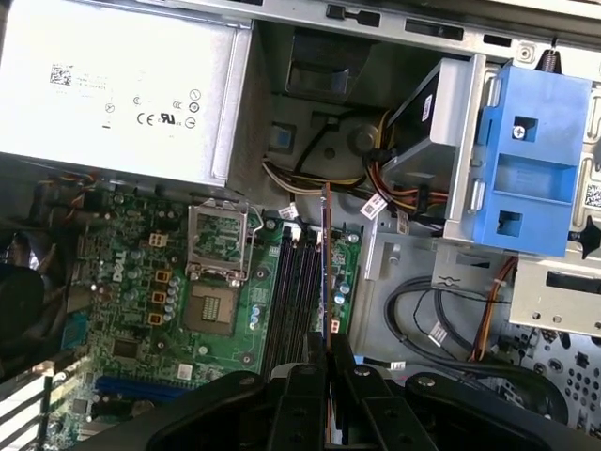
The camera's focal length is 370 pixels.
Query: Please say whether the blue drive cage is too wide for gripper fingers that open to 1 in.
Result: yes
Query: Which way does the motherboard at (182, 287) need to move, left or right, to be horizontally centred in the photo?
Result: right
Query: Moving the motherboard at (182, 287) horizontally to reach the blue drive cage: right or left?
Result: right
